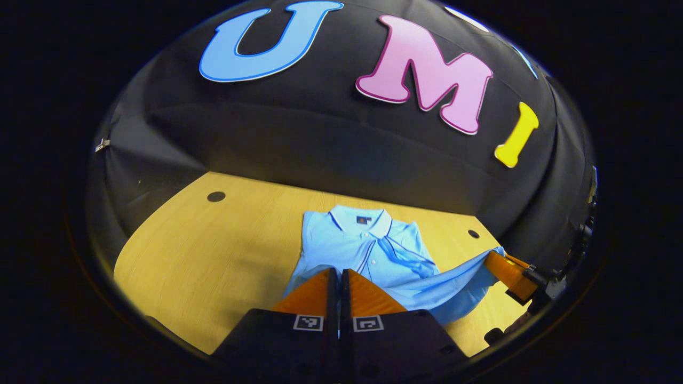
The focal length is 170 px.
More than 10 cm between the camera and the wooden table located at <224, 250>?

yes

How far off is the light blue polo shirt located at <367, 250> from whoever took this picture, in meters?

about 0.326 m

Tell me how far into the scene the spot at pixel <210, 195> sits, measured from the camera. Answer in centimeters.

about 35.6 cm

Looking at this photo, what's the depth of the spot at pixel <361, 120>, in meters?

about 0.332 m

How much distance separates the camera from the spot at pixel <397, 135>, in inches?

about 14.1 in

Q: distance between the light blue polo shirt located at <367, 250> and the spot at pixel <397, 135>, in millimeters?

about 291 mm

